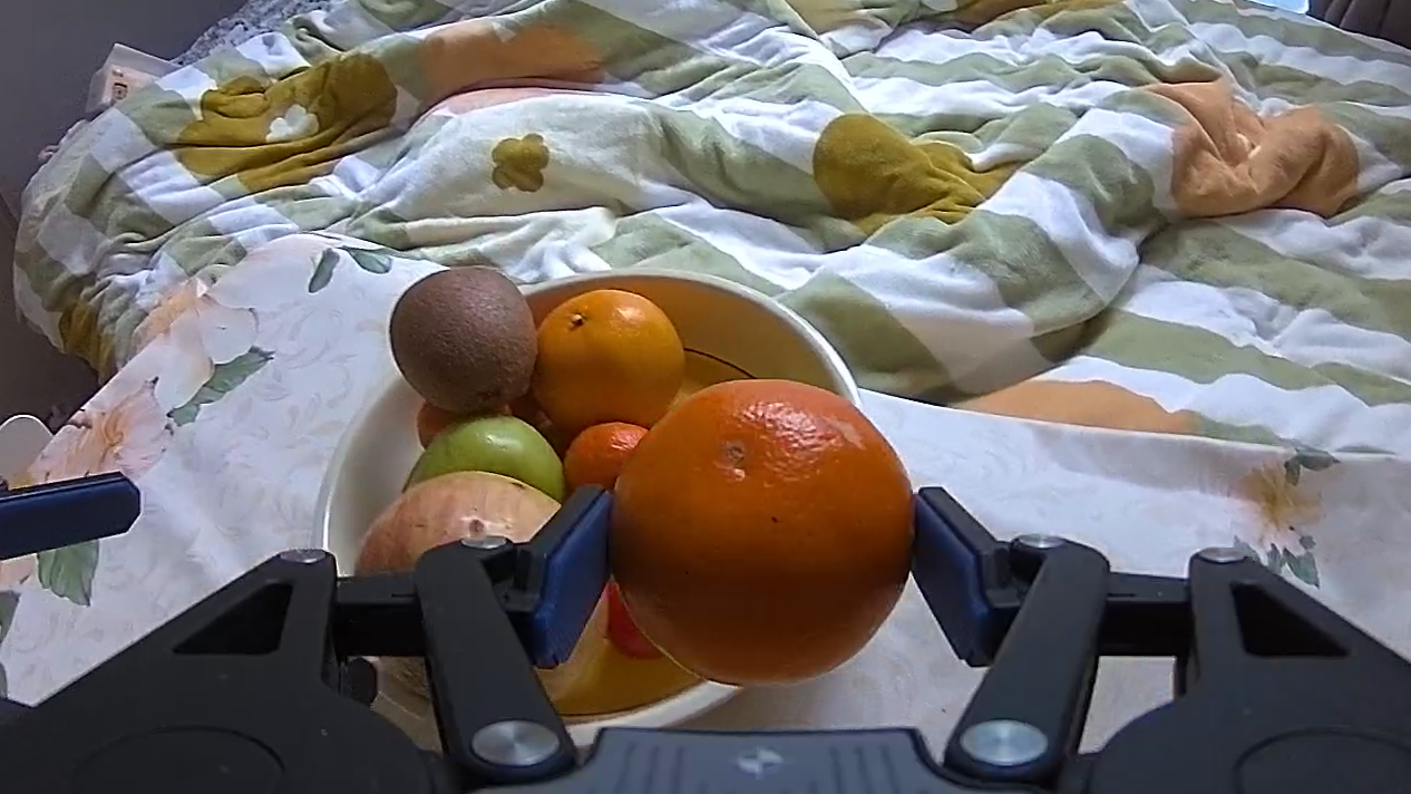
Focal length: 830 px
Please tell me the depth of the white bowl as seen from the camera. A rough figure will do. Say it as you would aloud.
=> thirty-two centimetres
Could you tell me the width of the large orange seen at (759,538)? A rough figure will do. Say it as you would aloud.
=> five centimetres
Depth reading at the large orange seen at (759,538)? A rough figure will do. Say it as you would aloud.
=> eleven centimetres
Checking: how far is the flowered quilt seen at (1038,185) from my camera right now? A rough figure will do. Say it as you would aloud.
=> sixty centimetres
